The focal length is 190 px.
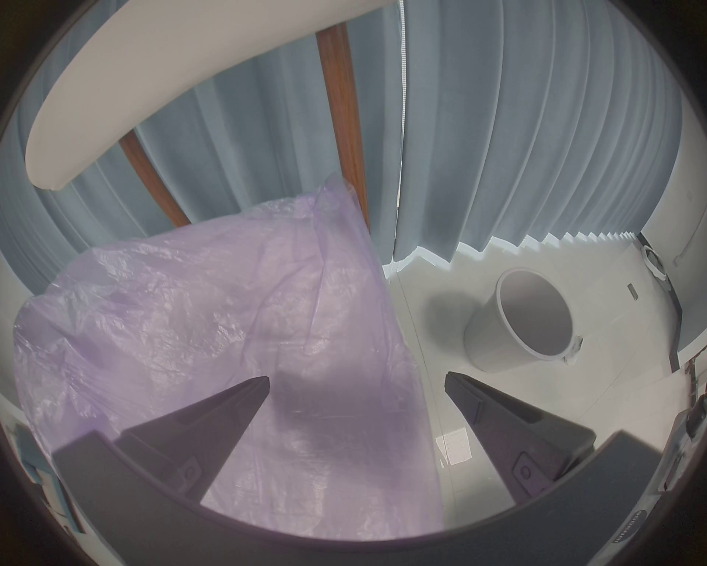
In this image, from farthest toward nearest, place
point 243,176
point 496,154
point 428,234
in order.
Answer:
point 428,234, point 496,154, point 243,176

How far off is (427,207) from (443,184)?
10.1 cm

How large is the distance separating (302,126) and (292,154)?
0.220 feet

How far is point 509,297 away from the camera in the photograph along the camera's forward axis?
43.3cm

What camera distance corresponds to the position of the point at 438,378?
473 mm

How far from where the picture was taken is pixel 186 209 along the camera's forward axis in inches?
14.26

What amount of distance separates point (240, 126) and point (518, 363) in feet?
2.501

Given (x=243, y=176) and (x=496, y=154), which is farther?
(x=496, y=154)

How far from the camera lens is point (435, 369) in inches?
19.22

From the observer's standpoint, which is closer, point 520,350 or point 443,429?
point 520,350

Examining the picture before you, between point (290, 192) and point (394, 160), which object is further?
point (290, 192)

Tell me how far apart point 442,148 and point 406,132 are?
15.3cm

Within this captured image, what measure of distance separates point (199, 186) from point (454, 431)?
876mm

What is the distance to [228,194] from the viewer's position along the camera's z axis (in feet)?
1.276

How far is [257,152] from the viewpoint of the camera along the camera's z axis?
0.339 meters

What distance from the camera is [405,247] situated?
62.6cm

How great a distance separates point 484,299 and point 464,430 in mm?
428

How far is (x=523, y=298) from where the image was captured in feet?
1.347

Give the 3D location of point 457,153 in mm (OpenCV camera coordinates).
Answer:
(267, -337, 396)

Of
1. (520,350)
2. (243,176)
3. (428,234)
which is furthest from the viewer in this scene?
(428,234)

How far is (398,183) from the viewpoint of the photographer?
42.5cm

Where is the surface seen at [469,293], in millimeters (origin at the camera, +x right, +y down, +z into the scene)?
(410, 35, 612)

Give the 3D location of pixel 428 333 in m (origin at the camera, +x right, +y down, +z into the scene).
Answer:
(0.229, 0.151, 0.551)
